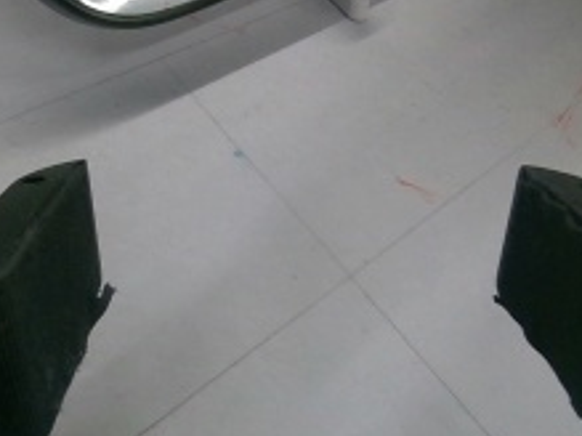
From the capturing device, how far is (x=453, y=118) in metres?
0.21

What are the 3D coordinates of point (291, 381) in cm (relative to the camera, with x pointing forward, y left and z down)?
(14.4, 0.0, 4.1)

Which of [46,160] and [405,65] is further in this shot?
[405,65]

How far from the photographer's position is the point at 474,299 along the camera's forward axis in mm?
173

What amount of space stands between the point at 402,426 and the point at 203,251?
0.07 metres

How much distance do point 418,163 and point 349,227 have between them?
0.04 metres

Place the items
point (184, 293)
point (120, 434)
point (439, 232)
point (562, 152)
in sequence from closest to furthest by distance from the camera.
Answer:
1. point (120, 434)
2. point (184, 293)
3. point (439, 232)
4. point (562, 152)

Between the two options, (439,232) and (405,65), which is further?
(405,65)

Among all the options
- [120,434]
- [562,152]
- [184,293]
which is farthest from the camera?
[562,152]

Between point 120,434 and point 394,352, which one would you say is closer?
point 120,434

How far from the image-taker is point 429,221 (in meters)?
0.18

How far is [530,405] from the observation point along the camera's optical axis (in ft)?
0.52

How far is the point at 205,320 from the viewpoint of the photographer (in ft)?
0.48

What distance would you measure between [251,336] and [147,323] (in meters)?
0.03

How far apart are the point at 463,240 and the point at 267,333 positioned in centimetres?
7.3

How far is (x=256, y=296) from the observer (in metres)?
0.15

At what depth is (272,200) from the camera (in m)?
0.17

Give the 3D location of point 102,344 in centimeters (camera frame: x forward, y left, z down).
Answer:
(13.6, 4.6, 3.0)

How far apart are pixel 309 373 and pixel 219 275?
0.115 feet

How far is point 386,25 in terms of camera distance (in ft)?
0.75

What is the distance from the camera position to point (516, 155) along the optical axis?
21.1cm

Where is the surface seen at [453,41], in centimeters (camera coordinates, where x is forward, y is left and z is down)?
(23.5, -6.4, -6.9)

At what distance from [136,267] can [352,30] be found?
4.99 inches
